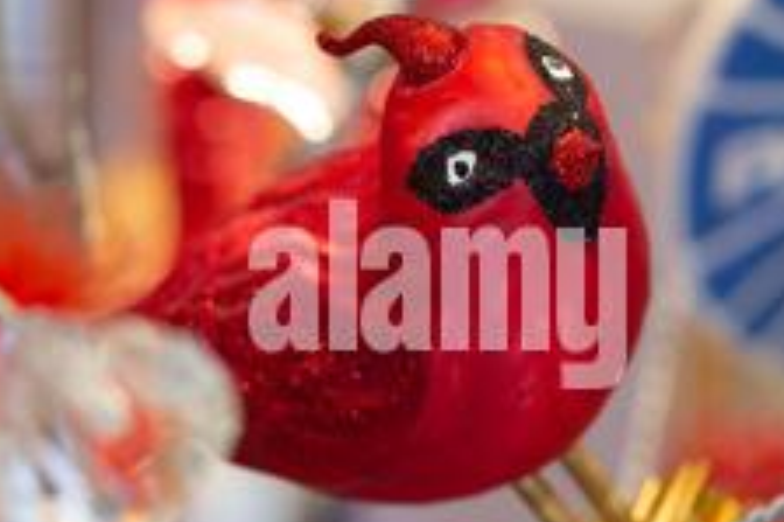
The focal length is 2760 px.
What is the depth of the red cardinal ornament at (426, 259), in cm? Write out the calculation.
Endpoints: (143, 300), (649, 297)
Real size ≈ 8.4 cm
Apparent size = √((649 − 143)² + (300 − 297)²) = 506 px
Depth = focal length × real size / apparent size = 2760 × 8.4 / 506 = 45.8 cm
